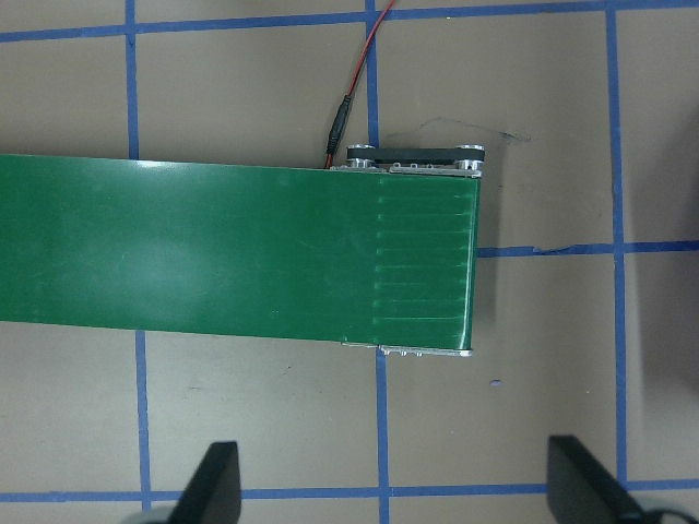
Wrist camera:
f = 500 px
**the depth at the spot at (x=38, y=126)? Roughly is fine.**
~51 centimeters

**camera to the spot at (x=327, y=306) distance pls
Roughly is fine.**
~44 centimeters

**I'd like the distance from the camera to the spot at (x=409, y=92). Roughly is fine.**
~51 centimeters

